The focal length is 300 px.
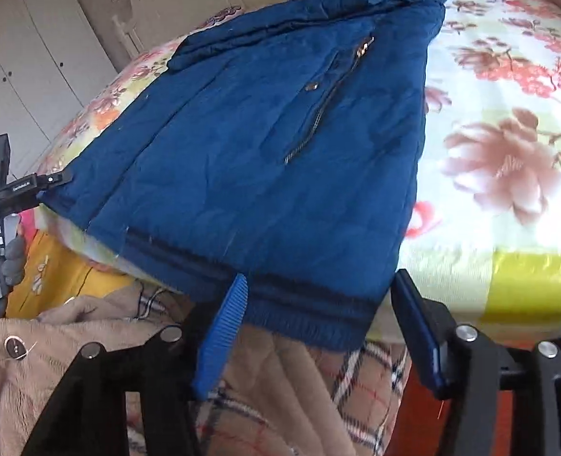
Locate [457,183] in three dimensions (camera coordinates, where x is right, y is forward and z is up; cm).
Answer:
(9.0, 13.0, 2.1)

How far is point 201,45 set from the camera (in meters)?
0.427

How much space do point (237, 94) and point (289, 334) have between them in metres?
0.225

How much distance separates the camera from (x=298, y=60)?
0.262 meters

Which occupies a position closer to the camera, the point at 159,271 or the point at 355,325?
the point at 355,325

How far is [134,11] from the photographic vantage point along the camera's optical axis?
134.0cm

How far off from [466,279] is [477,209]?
0.121 feet

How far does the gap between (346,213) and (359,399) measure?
18.3 centimetres

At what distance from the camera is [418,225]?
12.8 centimetres

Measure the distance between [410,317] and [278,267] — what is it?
0.198ft

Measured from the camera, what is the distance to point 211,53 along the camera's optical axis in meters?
0.413

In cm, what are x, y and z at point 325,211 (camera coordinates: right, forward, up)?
(2.1, 13.5, 0.8)

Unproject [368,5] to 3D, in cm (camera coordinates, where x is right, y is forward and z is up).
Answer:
(10.1, 27.2, 27.3)

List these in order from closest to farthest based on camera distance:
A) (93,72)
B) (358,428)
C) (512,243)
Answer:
(512,243), (358,428), (93,72)

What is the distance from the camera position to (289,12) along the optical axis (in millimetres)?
342

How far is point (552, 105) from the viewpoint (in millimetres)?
124

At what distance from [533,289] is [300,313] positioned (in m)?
0.101

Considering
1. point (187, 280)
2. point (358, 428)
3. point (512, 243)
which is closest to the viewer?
point (512, 243)

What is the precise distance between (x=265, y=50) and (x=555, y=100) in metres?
0.320

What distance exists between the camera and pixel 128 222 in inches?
7.77

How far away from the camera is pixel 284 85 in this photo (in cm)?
23.4

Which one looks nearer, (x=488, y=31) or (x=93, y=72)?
(x=488, y=31)

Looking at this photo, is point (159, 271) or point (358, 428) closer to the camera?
point (159, 271)
